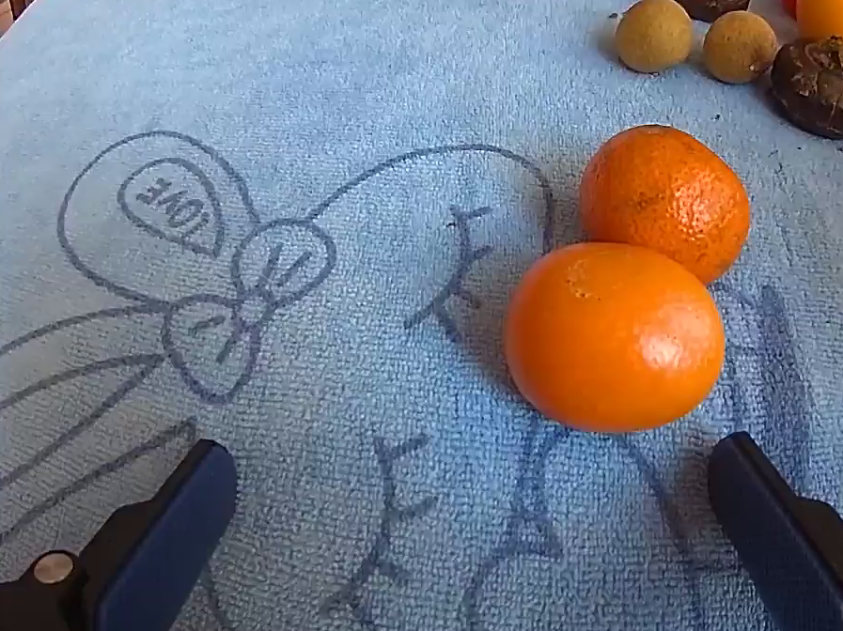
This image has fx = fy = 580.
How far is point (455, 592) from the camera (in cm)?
9.4
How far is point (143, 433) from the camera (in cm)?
11.0
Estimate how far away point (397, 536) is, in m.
0.100
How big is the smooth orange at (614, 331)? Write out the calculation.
Real span ≈ 3.4 cm
Edge pixels: (614, 243), (614, 431)
Apparent span = 431 - 243 = 188 px
